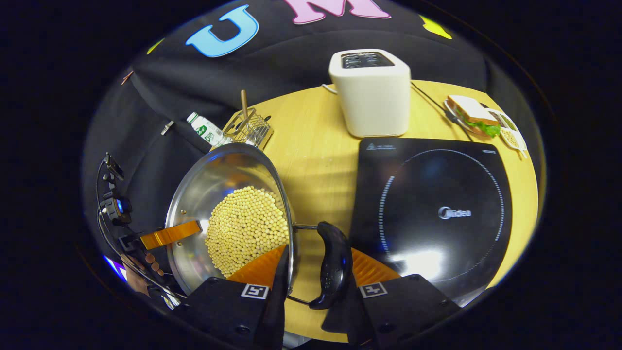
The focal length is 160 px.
Q: Estimate the distance from the camera to the induction cooktop at pixel [437, 203]. Report lengths in inches. A rough figure will do. Tell me briefly.
A: Close to 6 inches.
Q: Find the depth of the worktop at pixel [315, 145]. Report lengths in inches. A rough figure will do. Tell me briefly.
A: 14 inches or so.
Q: For this image, is pixel [336, 289] less than 6 inches away from the camera? Write 1 for yes and 0 for no.
A: 1
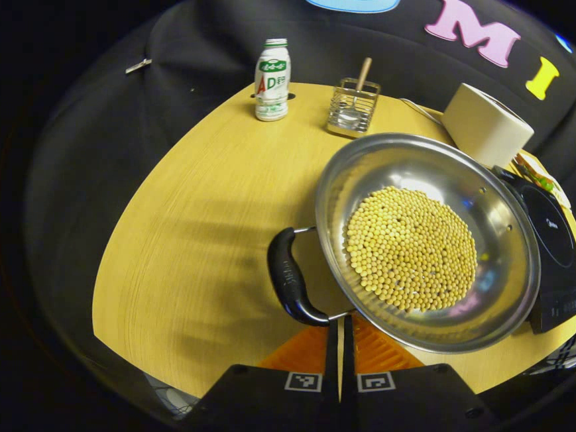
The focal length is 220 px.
Q: Estimate the distance from the camera to the steel pot at pixel [427, 241]. Report lengths in inches. A rough figure will do. Tell me briefly.
A: Close to 8 inches.
Q: Find the depth of pixel [358, 94]. Report lengths in inches. A rough figure will do. Tell me briefly.
A: 10 inches or so.
Q: For this image, is the pale wooden table at pixel [195, 230] less than 20 inches away from the camera? Write 1 for yes and 0 for no.
A: 1
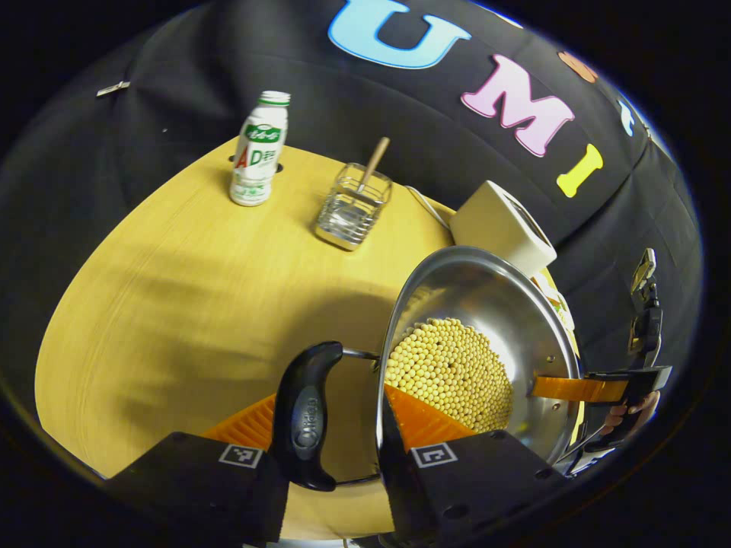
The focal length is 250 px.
Q: Estimate the distance from the camera to the pot at pixel [483, 305]. Report lengths in inches. A rough figure will do. Tell me briefly.
A: Close to 11 inches.
Q: Find the depth of pixel [389, 415]. Report lengths in inches. A rough figure will do. Tell me briefly.
A: 4 inches or so.
Q: For this image, is pixel [178, 180] less than 20 inches away from the camera? Write 1 for yes and 0 for no.
A: 1
